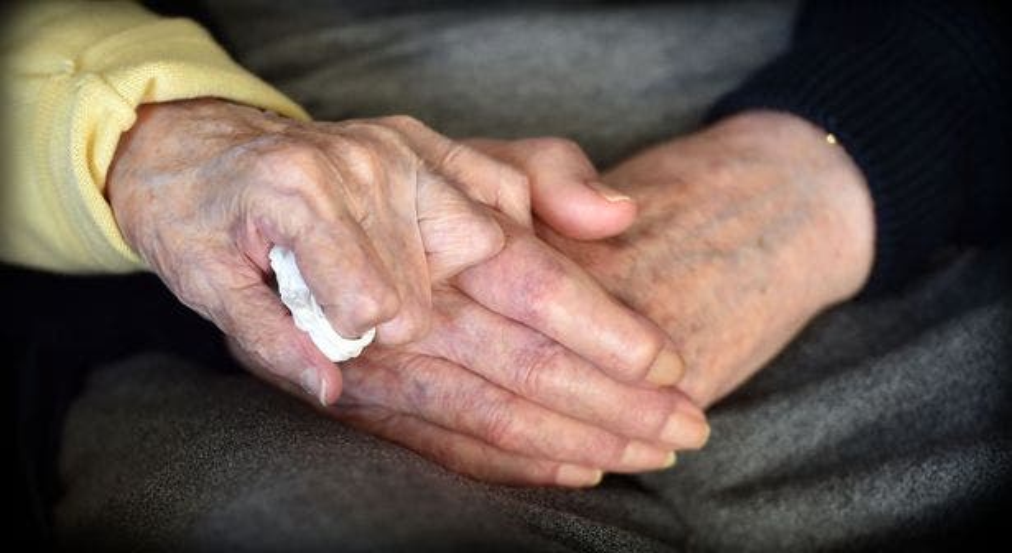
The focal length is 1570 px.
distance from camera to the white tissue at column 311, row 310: 0.49 m
